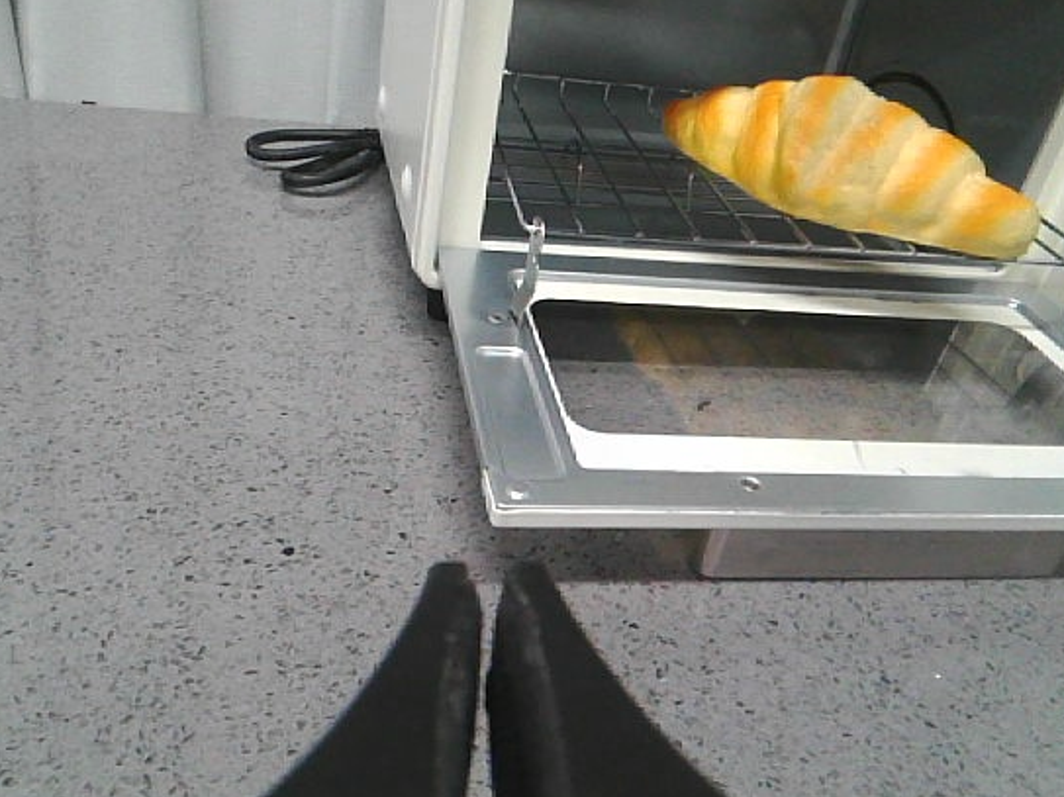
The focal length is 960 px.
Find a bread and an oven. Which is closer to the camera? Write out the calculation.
Bread: at (825, 151), depth ~ 37.3 cm
Oven: at (825, 398), depth ~ 41.5 cm
Comparison: 37.3 < 41.5
Closer to the camera: bread
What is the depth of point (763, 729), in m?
0.26
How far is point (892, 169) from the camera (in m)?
0.37
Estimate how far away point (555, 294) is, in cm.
38.8
